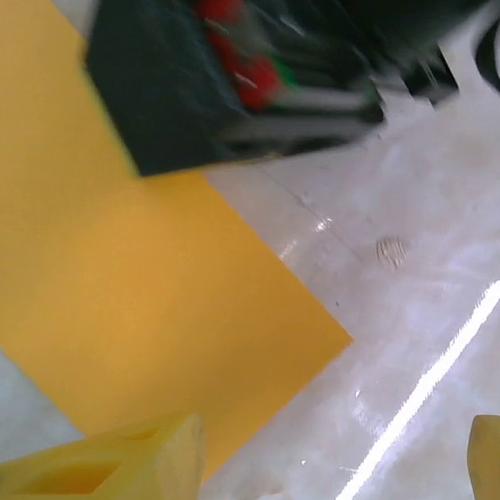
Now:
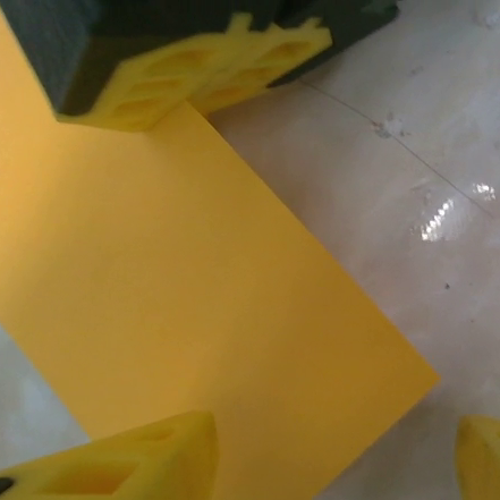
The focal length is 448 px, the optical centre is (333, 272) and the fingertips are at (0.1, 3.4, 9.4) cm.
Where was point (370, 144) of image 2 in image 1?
[292, 208]
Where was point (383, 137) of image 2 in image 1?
[300, 205]
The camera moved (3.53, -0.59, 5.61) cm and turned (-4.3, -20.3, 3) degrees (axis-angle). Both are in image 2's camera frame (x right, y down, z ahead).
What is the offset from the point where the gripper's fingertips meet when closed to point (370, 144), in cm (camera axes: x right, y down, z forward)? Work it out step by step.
Match in image 1: (292, 208)
Lens distortion: small
Corrected for the turn = (292, 208) rotated by (4.3, 20.3, -3) degrees = (450, 168)
Parallax in x = 450 - 370 = 80 px
Pixels from centre = 450 - 333 = 117 px
Depth = (focal length × move right - pixels from centre × move ahead) / parallax = (448 × 3.53 - 117 × 5.61) / 80 = (1581.44 - 656.37) / 80 = 925.07 / 80 = 11.6 cm
Right of the camera = (x - centre x) × depth / focal length = (370 - 333) × 11.6 / 448 = 1.0 cm
Down from the camera = (y - centre y) × depth / focal length = (144 - 272) × 11.6 / 448 = -3.3 cm
From the fingertips = (right, down, depth) - fingertips = (1.0, -3.3, 11.6) - (0.1, 3.4, 9.4) = (0.9, -6.7, 2.2) cm
Between the fingers? no
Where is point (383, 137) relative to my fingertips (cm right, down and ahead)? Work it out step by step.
Match in image 1: (300, 205)
Lens distortion: small
Corrected for the turn = (300, 205) rotated by (4.3, 20.3, -3) degrees = (458, 164)
Parallax in x = 458 - 383 = 75 px
Pixels from centre = 458 - 333 = 125 px
Depth = (focal length × move right - pixels from centre × move ahead) / parallax = (448 × 3.53 - 125 × 5.61) / 75 = (1581.44 - 701.25) / 75 = 880.19 / 75 = 11.7 cm
Right of the camera = (x - centre x) × depth / focal length = (383 - 333) × 11.7 / 448 = 1.3 cm
Down from the camera = (y - centre y) × depth / focal length = (137 - 272) × 11.7 / 448 = -3.5 cm
From the fingertips = (right, down, depth) - fingertips = (1.3, -3.5, 11.7) - (0.1, 3.4, 9.4) = (1.2, -6.9, 2.3) cm
Between the fingers? no
